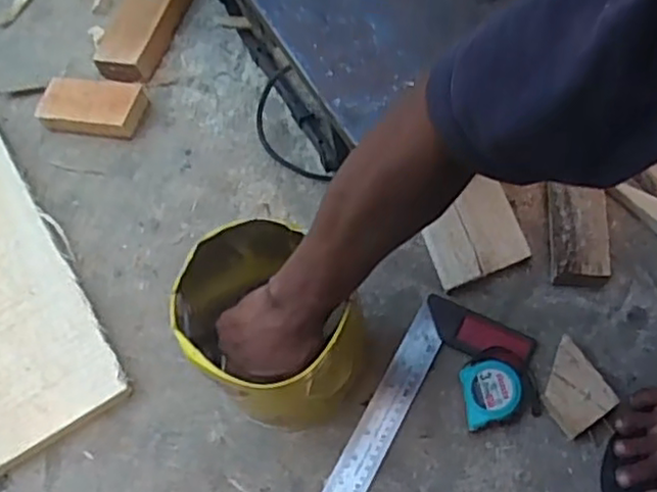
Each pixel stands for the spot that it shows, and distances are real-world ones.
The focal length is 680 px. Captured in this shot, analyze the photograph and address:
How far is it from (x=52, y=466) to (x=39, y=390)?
7.3cm

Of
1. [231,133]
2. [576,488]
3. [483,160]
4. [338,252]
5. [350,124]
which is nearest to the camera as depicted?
[483,160]

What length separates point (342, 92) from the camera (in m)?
0.536

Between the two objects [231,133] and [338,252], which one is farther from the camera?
[231,133]

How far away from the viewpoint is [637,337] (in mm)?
651

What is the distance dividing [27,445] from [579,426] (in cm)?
51.2

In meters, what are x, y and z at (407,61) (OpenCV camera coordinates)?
(0.064, -0.147, 0.542)

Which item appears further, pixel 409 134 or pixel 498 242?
pixel 498 242

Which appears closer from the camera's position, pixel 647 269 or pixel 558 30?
pixel 558 30

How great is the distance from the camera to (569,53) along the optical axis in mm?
292

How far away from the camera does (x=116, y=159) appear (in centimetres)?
82.9

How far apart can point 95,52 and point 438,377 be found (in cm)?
55.9

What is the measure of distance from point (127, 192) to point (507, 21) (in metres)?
0.564

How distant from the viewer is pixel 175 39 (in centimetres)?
89.4

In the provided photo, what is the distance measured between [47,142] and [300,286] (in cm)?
46.5

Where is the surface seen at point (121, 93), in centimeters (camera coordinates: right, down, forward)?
(-23.2, -17.5, 83.3)

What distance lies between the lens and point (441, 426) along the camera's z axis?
25.46 inches

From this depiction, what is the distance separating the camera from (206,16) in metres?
0.899

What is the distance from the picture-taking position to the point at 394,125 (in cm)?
40.8

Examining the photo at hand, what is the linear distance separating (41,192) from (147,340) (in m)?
0.221

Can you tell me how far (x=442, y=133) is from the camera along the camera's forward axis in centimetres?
37.3

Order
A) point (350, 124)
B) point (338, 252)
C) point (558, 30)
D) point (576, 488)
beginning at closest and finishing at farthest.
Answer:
point (558, 30)
point (338, 252)
point (350, 124)
point (576, 488)

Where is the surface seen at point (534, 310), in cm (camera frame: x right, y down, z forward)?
(21.4, 6.7, 68.2)
